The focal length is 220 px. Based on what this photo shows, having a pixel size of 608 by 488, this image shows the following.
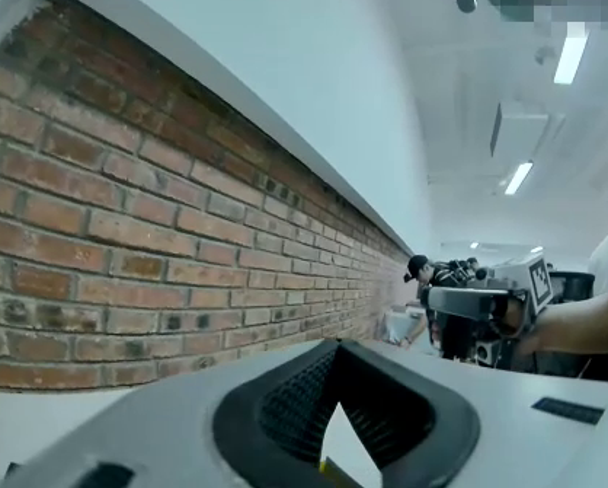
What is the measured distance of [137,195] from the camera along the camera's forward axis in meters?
0.39

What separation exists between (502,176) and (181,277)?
178.47 inches

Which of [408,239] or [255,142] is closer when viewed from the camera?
[255,142]

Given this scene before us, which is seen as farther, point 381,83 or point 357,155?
point 381,83

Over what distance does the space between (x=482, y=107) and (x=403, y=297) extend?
2.66 metres

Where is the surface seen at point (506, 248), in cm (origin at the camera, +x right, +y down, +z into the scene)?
(425.1, 15.4, 350.2)

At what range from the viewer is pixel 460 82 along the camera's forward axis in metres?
1.66

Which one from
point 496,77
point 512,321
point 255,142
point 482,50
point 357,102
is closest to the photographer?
point 512,321

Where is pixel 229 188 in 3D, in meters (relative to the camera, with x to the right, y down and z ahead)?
(-0.202, -0.145, 0.571)

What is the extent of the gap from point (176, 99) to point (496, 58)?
270.9 centimetres

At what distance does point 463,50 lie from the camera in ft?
4.12

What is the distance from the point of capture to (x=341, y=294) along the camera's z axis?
3.824 ft

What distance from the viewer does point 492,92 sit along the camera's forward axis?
159.4 centimetres

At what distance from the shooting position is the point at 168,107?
405 mm

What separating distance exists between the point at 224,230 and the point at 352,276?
89.4 cm

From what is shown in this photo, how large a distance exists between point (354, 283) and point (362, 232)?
0.33 metres

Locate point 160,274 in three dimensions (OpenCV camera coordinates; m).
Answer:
(-0.314, 0.069, 0.448)

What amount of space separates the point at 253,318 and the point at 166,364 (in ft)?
0.94

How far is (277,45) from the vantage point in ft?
1.42

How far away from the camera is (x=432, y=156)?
10.028ft

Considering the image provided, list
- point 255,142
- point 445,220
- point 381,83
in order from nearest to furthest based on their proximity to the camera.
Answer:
1. point 255,142
2. point 381,83
3. point 445,220

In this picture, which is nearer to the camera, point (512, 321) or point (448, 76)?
point (512, 321)

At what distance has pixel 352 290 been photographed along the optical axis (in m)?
1.29
